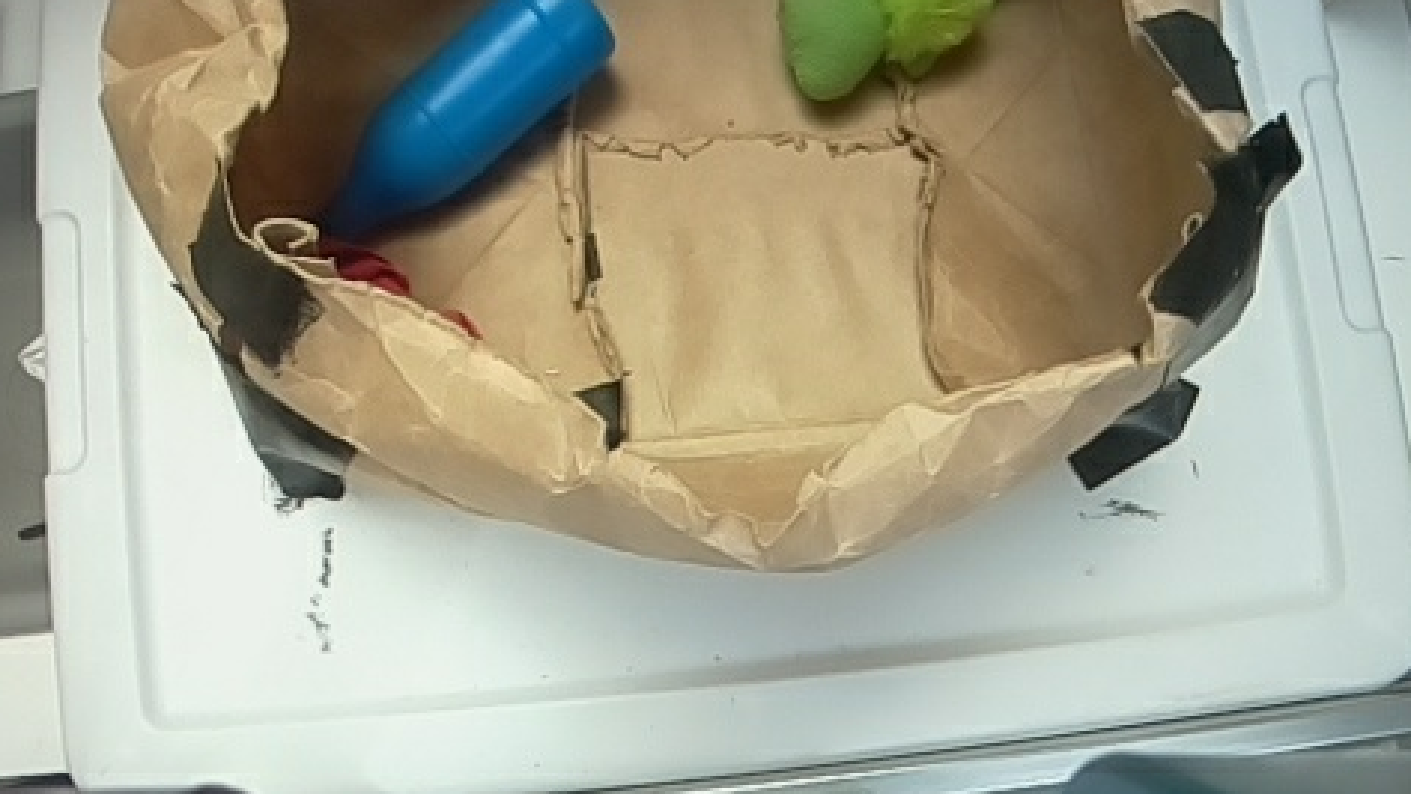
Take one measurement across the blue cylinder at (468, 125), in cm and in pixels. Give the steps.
Actual size ≈ 3.1 cm
Edge pixels: (421, 70), (497, 158)
Size in pixels = √((497 - 421)² + (158 - 70)²) = 116 px
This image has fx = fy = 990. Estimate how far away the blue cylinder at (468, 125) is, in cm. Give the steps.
Depth = focal length × actual size / size in pixels = 990 × 3.1 / 116 = 26.5 cm
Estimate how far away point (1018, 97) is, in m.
0.295
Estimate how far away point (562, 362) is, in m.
0.288
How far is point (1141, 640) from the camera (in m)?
0.278
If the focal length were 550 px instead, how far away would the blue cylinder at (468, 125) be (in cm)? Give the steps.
Depth = focal length × actual size / size in pixels = 550 × 3.1 / 116 = 14.7 cm
